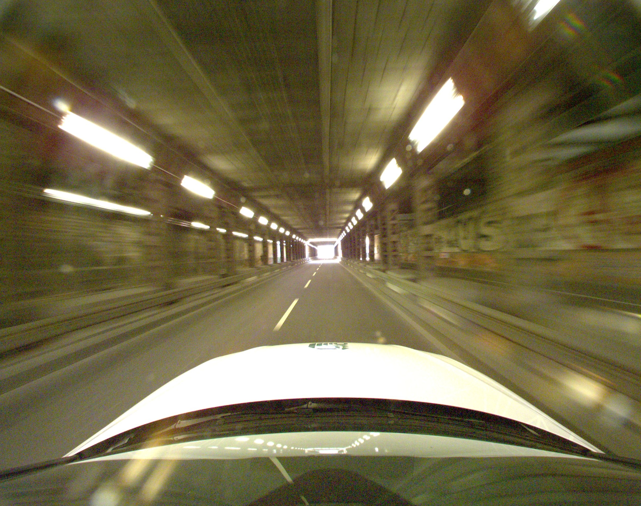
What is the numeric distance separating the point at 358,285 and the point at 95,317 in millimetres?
9095

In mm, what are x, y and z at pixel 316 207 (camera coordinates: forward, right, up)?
(16790, -621, 3054)

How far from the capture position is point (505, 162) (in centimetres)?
345

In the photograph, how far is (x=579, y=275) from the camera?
8411 mm

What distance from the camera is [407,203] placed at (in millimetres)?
16114

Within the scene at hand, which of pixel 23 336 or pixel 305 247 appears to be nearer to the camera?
pixel 23 336

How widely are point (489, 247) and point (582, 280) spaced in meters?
5.38

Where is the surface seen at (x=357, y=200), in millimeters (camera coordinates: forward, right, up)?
(14938, 2009, 3148)

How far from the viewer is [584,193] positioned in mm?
8237

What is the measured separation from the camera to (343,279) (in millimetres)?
14042

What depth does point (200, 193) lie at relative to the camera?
8.95 meters

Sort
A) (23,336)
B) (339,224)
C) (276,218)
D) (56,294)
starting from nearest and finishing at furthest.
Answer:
1. (23,336)
2. (56,294)
3. (276,218)
4. (339,224)

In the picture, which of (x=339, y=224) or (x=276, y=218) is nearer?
(x=276, y=218)

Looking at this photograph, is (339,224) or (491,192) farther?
(339,224)

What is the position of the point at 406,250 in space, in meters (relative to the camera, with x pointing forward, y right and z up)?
(27.18, 9.27, 0.13)

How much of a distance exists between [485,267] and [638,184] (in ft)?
23.5

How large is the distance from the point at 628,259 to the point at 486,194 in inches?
277

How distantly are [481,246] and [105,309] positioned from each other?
16277mm

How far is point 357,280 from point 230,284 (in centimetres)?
671

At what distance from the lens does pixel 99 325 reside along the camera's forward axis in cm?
465

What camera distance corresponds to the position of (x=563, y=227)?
9054 mm

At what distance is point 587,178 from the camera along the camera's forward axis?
321 inches

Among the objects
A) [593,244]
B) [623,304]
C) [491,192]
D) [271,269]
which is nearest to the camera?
[623,304]
